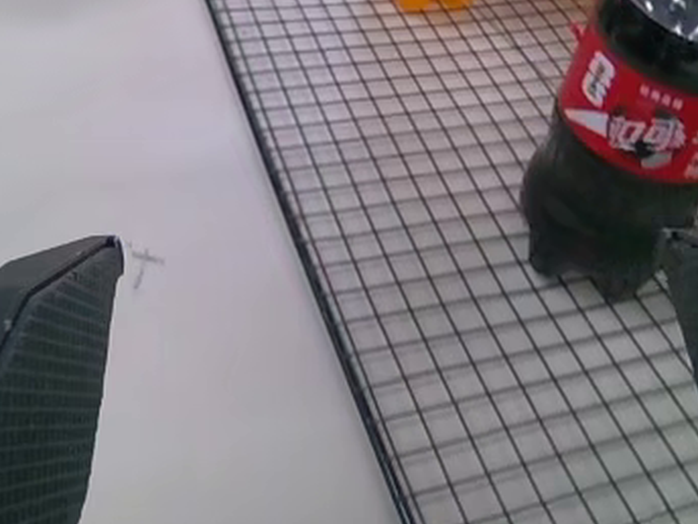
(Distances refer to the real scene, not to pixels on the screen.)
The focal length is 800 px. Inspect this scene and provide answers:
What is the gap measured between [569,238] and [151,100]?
178mm

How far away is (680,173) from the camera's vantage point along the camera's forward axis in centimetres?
25.5

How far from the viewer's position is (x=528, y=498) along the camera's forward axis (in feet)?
0.802

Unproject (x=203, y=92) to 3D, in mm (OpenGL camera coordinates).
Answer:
(-63, 74, -342)

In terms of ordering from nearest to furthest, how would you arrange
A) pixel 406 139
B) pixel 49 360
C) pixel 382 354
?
1. pixel 49 360
2. pixel 382 354
3. pixel 406 139

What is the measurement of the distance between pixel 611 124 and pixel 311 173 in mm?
119

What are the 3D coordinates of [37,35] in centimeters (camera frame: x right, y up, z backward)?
(-14.0, 10.2, -35.1)

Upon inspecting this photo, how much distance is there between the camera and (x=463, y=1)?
1.343ft

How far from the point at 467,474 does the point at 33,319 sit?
193 millimetres

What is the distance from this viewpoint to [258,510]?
0.751ft

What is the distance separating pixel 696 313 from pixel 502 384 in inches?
6.99

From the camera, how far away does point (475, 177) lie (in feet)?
1.090

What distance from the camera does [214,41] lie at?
14.42 inches

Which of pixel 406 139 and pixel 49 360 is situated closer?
pixel 49 360

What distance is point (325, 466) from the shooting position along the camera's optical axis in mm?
241

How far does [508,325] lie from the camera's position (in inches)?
11.22

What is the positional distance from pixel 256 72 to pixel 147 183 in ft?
0.279

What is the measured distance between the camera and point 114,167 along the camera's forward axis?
0.305 meters

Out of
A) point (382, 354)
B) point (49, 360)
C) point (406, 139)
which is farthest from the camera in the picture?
point (406, 139)

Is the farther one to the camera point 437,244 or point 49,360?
point 437,244

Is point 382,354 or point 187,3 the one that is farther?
point 187,3

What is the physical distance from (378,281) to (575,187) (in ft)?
0.246

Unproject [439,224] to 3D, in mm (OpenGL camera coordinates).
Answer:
(35, 15, -311)
